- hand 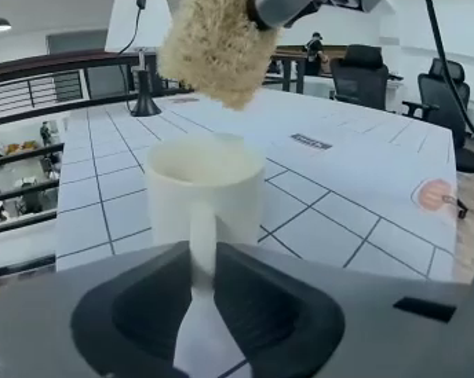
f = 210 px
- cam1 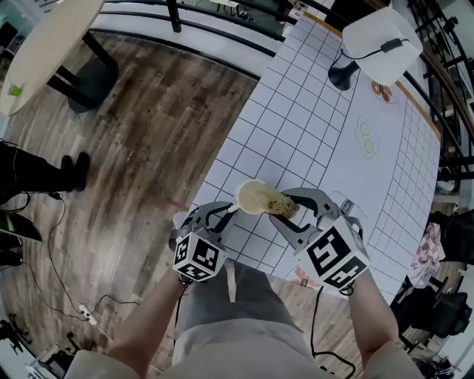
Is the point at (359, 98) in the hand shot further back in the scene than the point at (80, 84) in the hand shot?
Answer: no
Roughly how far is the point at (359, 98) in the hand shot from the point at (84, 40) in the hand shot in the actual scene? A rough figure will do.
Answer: ~6.0 meters
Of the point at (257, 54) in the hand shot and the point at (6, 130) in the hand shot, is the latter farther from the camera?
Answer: yes
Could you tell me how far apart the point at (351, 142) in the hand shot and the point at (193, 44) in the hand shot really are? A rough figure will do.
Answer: ~0.4 meters
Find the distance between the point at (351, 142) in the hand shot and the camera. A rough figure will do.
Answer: ~0.4 meters
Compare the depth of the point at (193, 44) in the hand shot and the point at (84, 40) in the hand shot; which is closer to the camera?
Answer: the point at (193, 44) in the hand shot
